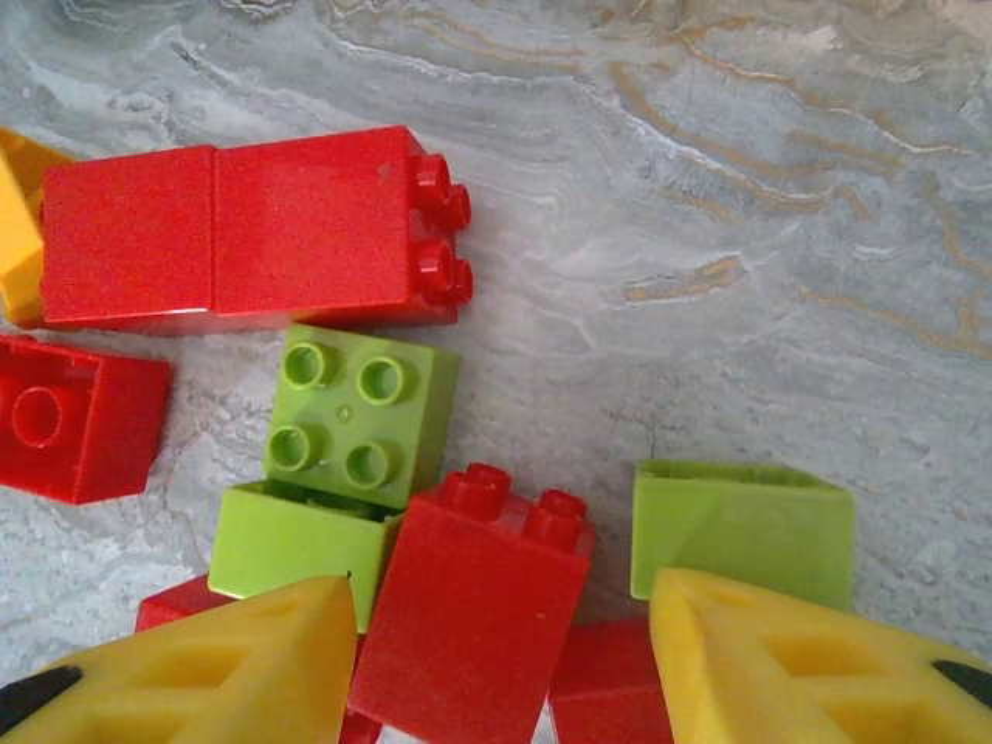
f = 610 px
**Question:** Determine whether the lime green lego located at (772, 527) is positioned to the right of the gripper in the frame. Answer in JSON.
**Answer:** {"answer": true}

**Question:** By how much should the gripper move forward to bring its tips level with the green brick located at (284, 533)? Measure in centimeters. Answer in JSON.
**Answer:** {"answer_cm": 1.5}

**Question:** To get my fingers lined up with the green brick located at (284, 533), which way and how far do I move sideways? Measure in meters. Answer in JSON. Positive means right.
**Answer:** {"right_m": -0.039}

